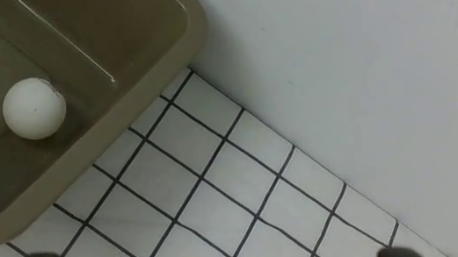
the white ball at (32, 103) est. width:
39 mm.
